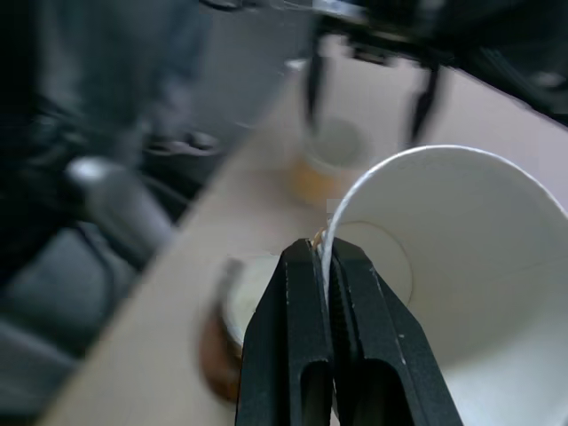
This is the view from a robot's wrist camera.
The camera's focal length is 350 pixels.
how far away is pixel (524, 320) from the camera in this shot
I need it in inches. 4.1 inches
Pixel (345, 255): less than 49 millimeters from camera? No
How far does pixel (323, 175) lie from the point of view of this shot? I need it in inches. 13.3 inches
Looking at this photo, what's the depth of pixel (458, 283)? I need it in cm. 12.9 centimeters
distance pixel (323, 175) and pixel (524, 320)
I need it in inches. 9.7 inches
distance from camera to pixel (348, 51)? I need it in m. 0.228 meters
